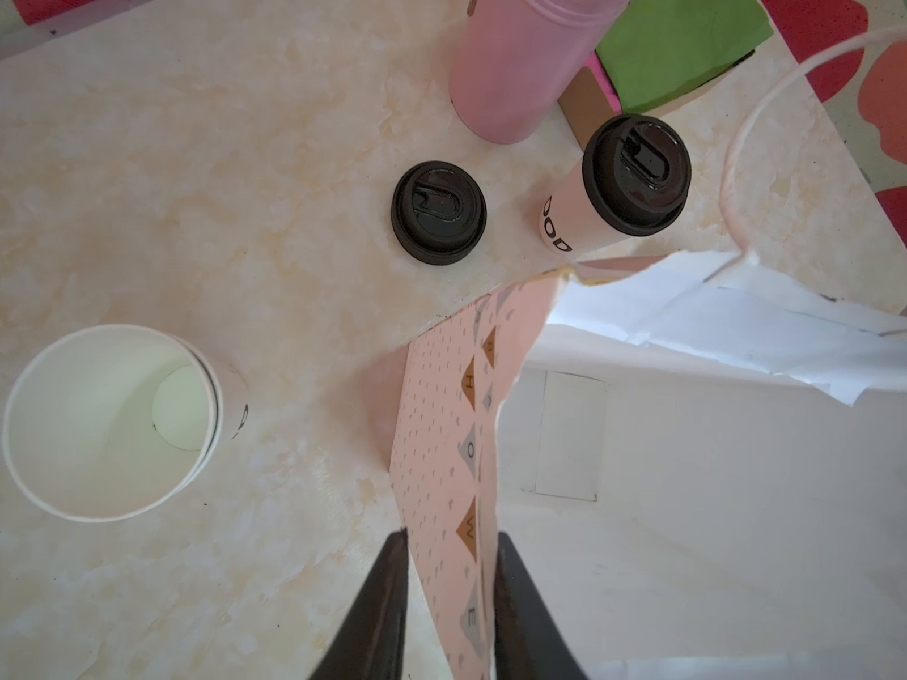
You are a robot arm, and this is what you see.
### Is the black lid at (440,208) to the right of the white cup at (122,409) or to the left of it, in the image? Answer in JSON.
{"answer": "right"}

### In the image, to move the black lid to the white cup, is the direction down or up? Answer in JSON.
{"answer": "down"}

